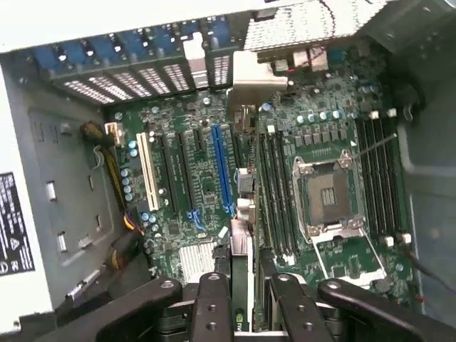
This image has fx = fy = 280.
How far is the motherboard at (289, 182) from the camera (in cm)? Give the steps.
Actual size ≈ 31.7 cm
Opposite edges: (125, 199), (399, 171)
Size in the image = √((399 − 125)² + (199 − 171)²) = 275 px
Depth = focal length × actual size ÷ size in the image = 280 × 31.7 ÷ 275 = 32.3 cm
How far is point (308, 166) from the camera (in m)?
0.32
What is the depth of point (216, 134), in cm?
31.0
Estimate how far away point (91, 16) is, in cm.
16.3
